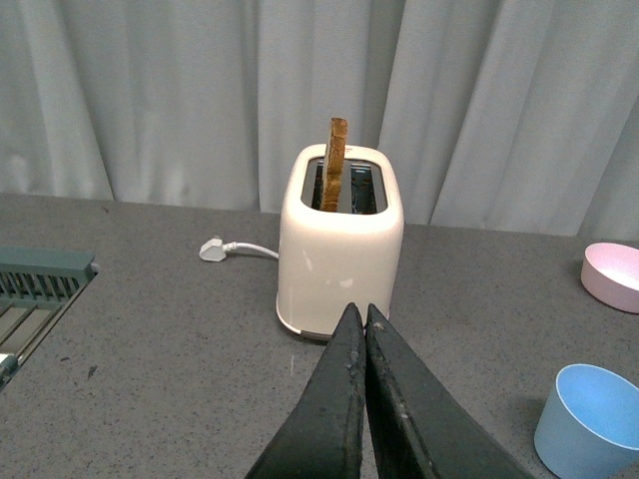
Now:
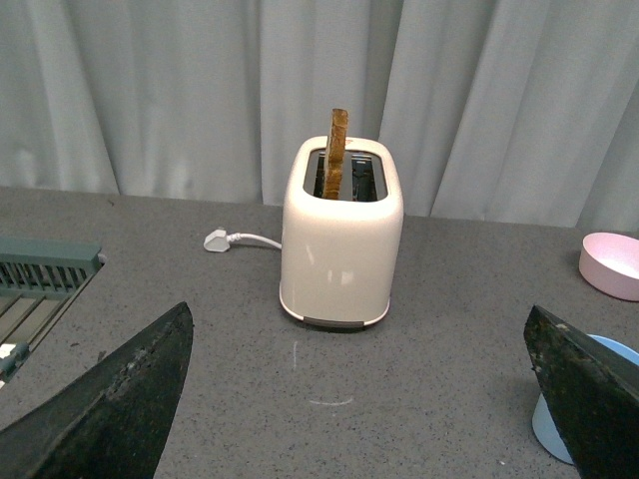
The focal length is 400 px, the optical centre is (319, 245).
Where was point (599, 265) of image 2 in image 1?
[601, 276]
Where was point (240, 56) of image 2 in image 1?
[237, 61]
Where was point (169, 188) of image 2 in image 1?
[164, 194]
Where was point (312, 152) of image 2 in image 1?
[310, 161]
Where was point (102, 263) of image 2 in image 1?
[95, 273]
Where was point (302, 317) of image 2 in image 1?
[299, 331]
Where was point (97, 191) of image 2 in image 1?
[91, 197]
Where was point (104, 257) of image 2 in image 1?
[97, 267]
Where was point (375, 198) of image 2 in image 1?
[375, 208]
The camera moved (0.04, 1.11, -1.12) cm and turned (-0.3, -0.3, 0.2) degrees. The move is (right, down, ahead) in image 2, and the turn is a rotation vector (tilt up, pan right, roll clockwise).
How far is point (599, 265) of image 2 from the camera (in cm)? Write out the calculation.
In image 1: (601, 276)
Lens distortion: small
Corrected for the turn = (601, 276) rotated by (0.3, 0.3, -0.2) degrees = (604, 273)
Parallax in y = 273 - 265 = 8 px, too small to triangulate
Estimated depth ~ 55.8 cm
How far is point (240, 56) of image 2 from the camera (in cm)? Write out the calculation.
In image 1: (237, 61)
Lens distortion: small
Corrected for the turn = (237, 61) rotated by (0.3, 0.3, -0.2) degrees = (238, 59)
Parallax in y = 59 - 56 = 3 px, too small to triangulate
Estimated depth ~ 59.7 cm
